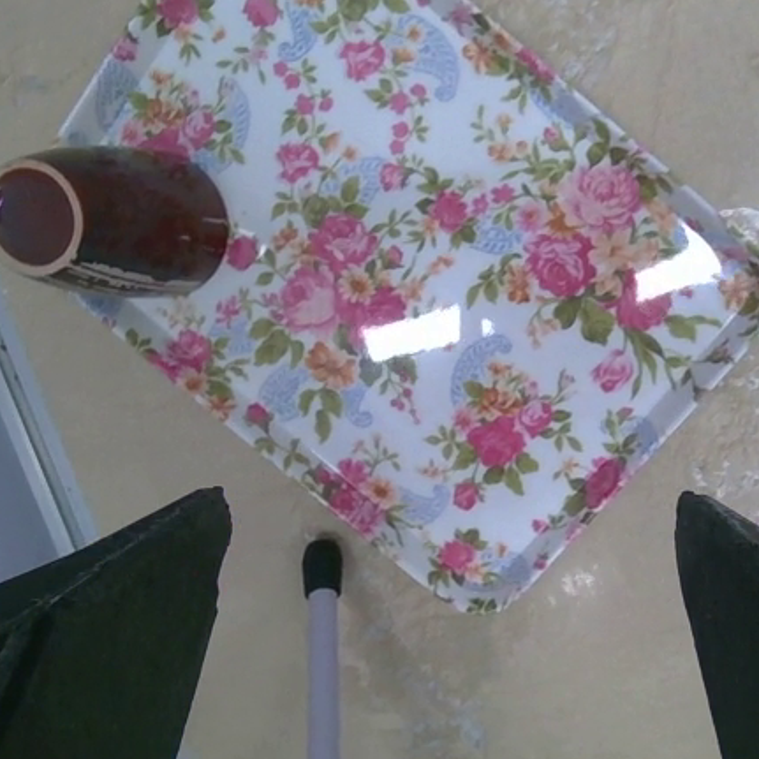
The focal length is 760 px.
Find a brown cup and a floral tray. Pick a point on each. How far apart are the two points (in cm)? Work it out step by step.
Brown cup: at (106, 219), depth ≈ 27.6 cm
Floral tray: at (564, 356), depth ≈ 34.4 cm
Gap across the image ≈ 18.1 cm
Depth gap = 34.4 − 27.6 = 6.8 cm
Distance = √(gap across the image² + depth gap²) = √(18.1² + 6.8²) = 19.3 cm
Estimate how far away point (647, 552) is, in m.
0.36
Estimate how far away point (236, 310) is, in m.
0.35
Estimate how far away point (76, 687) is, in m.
0.09
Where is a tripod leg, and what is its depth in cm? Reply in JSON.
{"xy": [321, 673], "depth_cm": 32.7}
